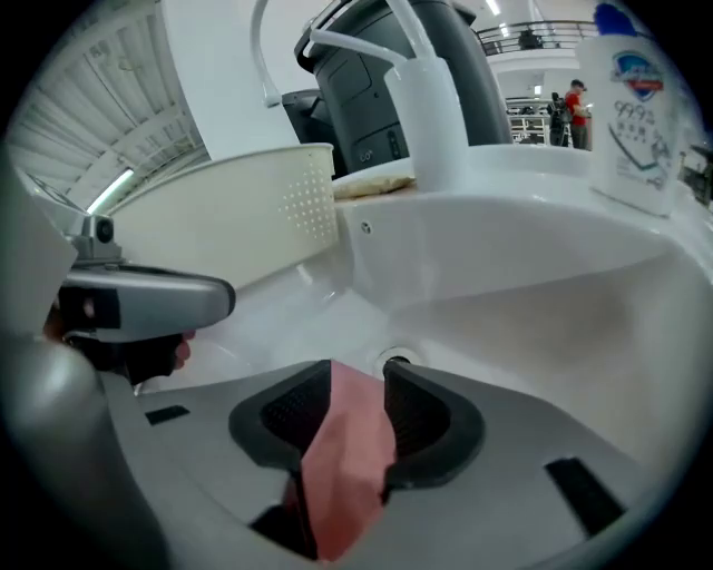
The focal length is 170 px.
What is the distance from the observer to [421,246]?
16.2 centimetres

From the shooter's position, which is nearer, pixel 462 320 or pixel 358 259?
pixel 462 320

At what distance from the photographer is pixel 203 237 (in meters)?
0.133

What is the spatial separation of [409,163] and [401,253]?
0.139m

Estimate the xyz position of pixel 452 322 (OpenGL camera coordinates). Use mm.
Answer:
(106, -45, -170)

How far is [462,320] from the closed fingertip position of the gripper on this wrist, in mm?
130

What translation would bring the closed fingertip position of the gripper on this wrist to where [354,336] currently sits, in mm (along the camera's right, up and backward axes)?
(3, -27, -131)

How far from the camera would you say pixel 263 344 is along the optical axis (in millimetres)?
245

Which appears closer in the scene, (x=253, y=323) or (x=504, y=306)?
(x=504, y=306)

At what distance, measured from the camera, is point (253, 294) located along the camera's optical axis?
0.226m

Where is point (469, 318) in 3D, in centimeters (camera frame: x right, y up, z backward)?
(11.4, -3.8, -15.1)

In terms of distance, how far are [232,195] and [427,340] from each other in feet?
0.901

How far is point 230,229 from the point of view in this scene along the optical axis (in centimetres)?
14.8

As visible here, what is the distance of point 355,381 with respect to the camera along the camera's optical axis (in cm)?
17.8

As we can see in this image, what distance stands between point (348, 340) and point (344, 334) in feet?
0.037

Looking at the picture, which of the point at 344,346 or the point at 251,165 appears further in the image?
the point at 344,346

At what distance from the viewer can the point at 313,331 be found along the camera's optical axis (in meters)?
0.263

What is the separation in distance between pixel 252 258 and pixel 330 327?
0.151 meters

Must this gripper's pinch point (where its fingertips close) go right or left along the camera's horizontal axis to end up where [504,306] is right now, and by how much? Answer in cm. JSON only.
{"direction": "right", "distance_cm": 13.3}

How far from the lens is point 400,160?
0.218 m

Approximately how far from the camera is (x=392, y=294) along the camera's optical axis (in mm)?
232

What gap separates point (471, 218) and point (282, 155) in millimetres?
197

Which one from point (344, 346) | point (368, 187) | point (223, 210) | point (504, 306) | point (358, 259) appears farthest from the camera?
point (358, 259)

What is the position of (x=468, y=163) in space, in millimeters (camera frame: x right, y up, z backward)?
(97, 104, -113)

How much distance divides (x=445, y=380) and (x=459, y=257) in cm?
10.9

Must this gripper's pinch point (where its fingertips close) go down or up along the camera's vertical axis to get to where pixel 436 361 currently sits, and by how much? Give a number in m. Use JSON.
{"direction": "down", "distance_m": 0.039}

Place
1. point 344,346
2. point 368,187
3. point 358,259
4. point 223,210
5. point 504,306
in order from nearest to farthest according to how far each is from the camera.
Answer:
point 504,306 < point 223,210 < point 368,187 < point 344,346 < point 358,259
